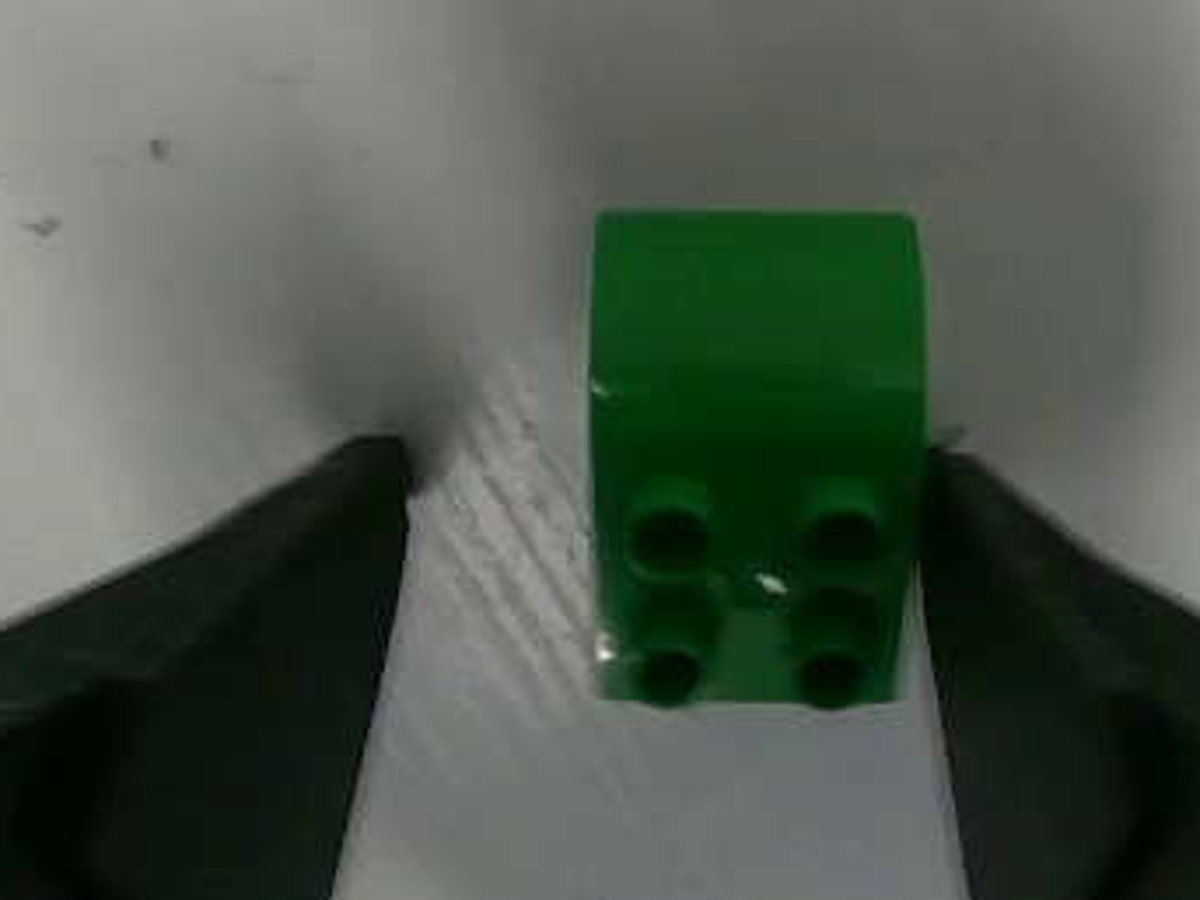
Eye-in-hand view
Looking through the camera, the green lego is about 4.9 inches away.
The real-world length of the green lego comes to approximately 1.9 inches.
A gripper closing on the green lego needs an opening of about 1.2 inches.
